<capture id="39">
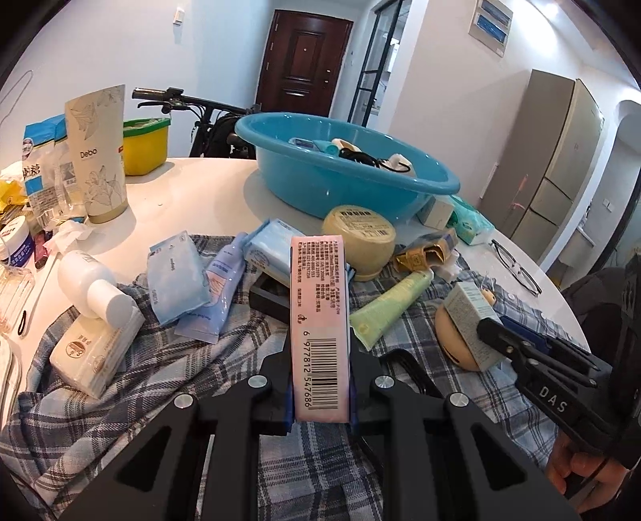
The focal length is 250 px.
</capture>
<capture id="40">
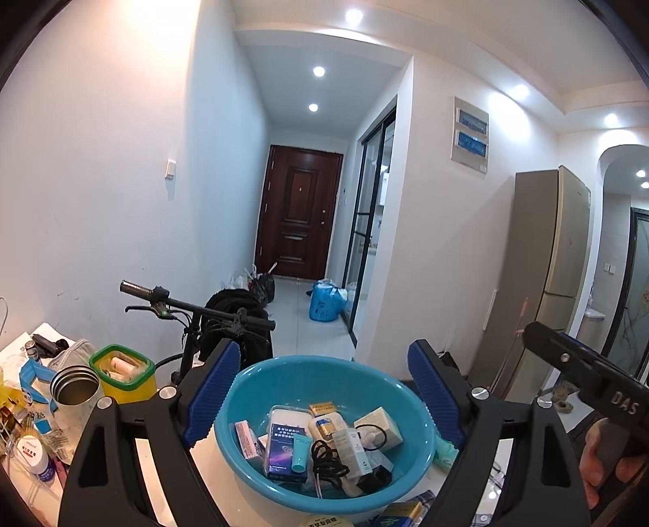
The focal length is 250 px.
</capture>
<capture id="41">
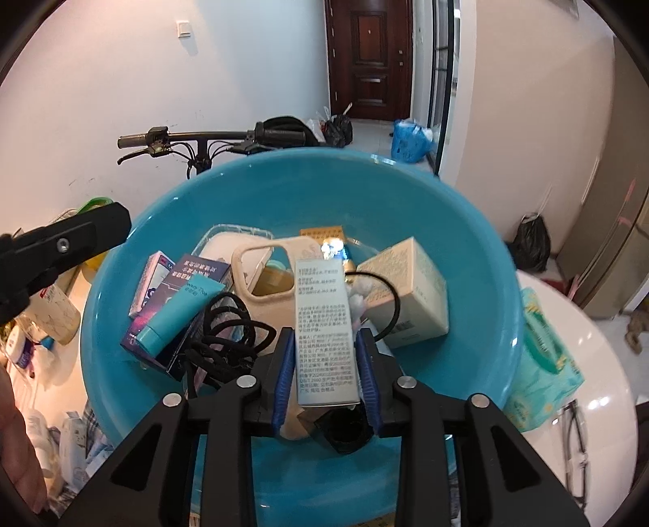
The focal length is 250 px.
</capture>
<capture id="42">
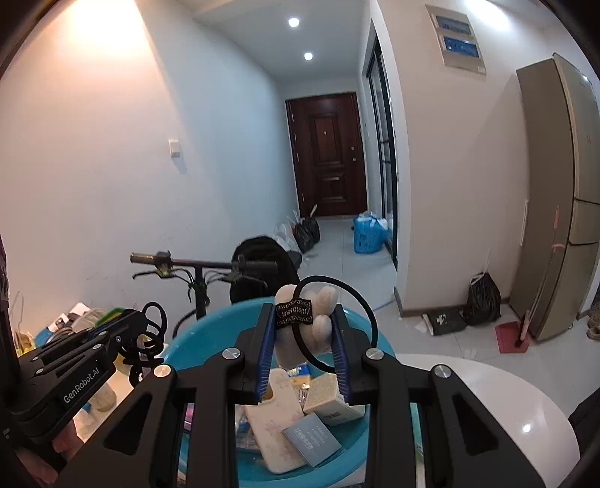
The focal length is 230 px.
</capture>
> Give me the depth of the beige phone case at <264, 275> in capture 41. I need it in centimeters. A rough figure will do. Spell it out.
Eighteen centimetres
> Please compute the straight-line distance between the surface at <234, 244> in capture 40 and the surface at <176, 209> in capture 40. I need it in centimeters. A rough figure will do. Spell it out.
One hundred forty-one centimetres
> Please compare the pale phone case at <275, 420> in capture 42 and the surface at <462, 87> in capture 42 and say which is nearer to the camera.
The pale phone case at <275, 420> in capture 42
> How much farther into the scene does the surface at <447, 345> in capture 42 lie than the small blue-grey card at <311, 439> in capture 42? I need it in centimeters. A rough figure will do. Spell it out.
Ninety centimetres
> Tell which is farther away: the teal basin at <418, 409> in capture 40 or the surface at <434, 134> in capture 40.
The surface at <434, 134> in capture 40
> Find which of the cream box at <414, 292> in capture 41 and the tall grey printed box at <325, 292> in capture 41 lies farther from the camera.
The cream box
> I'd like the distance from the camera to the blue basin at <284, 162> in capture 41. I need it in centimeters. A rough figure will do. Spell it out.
Twenty-eight centimetres
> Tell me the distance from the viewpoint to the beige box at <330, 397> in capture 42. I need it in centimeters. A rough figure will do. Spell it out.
Twenty-three centimetres
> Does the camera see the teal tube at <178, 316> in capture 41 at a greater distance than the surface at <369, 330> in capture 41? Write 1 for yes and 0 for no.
1
